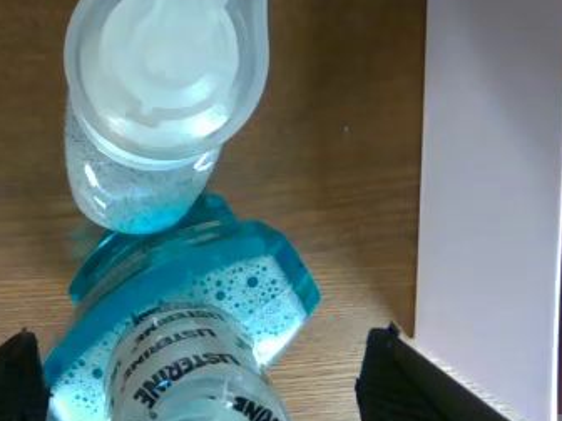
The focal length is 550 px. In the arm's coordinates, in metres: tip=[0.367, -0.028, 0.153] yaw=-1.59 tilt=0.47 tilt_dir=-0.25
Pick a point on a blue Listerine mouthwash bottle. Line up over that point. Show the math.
Blue Listerine mouthwash bottle: pixel (196, 294)
Spot straight below the gripper: (201, 360)
Offset right in the image ≈ 0.002 m
Offset up in the image ≈ 0.005 m
Image right, in the arm's axes = (cos(yaw), sin(yaw)) = (cos(-1.59), sin(-1.59)) = (-0.019, -1.000)
Image up, in the arm's axes = (-sin(yaw), cos(yaw)) = (1.000, -0.019)
Move = offset right × image right + offset up × image up = 0.002 × (-0.019, -1.000) + 0.005 × (1.000, -0.019) = (0.005, -0.002) m
New position = tip + move = (0.367, -0.028) + (0.005, -0.002) = (0.372, -0.030) m
Length of the move = √(0.005² + (-0.002)²) = 0.005 m
Already lined up (within 0.02 m)? 0.005 < 0.02, so yes
